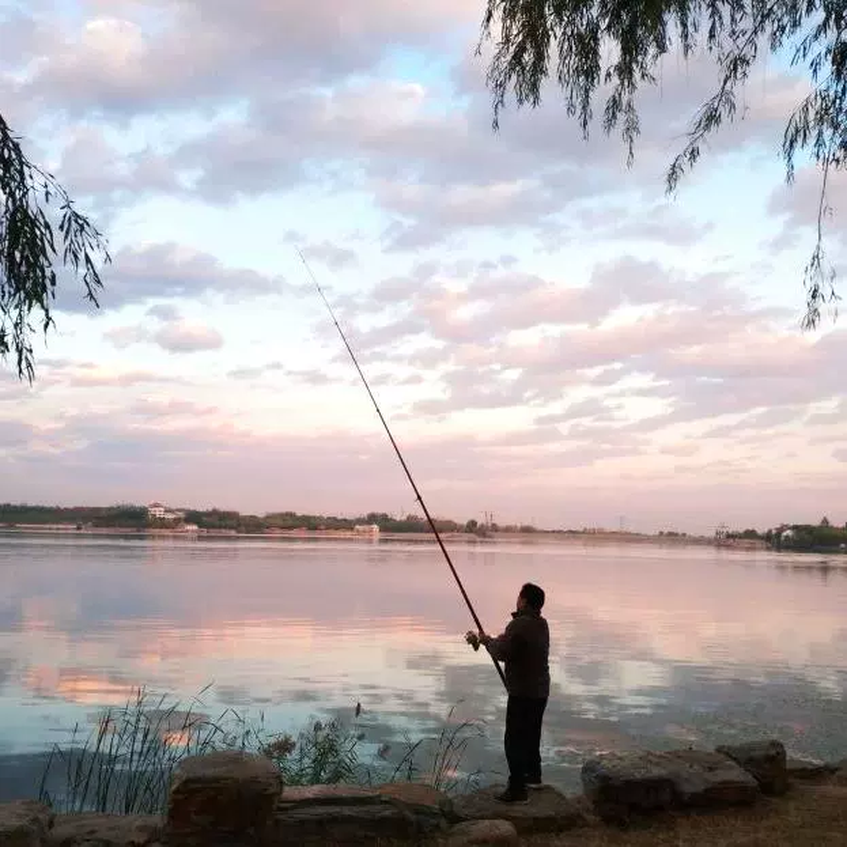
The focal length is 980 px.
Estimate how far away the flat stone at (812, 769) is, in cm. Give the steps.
Edges: (787, 766), (835, 773)
Actual span ≈ 37.3 cm
Span in the image = √((835 − 787)² + (773 − 766)²) = 49 px
Depth = focal length × actual span ÷ span in the image = 980 × 37.3 ÷ 49 = 746.0 cm
